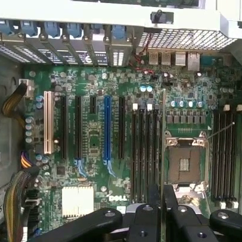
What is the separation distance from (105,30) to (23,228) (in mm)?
256

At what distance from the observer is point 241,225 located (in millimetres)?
90

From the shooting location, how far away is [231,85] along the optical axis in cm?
35.6

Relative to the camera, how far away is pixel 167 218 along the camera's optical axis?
0.113 metres

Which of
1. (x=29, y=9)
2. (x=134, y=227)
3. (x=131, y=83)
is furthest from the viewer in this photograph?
(x=131, y=83)

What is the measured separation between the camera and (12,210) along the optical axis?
0.892 ft

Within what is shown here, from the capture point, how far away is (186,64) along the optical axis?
33.2 centimetres

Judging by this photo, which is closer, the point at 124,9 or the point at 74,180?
the point at 124,9

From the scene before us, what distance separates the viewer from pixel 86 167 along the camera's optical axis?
35.6cm

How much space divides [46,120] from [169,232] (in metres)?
0.270

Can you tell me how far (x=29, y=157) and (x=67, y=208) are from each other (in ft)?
0.314

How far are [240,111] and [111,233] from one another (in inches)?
12.65

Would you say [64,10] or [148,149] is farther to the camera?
[148,149]

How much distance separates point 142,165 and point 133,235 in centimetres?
27.5

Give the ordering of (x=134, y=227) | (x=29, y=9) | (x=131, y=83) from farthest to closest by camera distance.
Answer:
(x=131, y=83)
(x=29, y=9)
(x=134, y=227)

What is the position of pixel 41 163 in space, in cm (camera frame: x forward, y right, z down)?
(35.4, -11.6, 6.3)

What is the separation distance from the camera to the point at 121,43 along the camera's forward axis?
242 mm

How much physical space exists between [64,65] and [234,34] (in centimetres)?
23.3

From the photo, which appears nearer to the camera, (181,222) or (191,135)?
(181,222)

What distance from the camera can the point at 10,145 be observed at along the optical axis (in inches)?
12.86

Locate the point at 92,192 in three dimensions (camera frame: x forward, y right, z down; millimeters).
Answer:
(354, -42, 108)

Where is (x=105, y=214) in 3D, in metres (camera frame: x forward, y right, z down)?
(0.104, -0.007, 0.042)

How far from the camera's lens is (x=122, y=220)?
10.5 centimetres
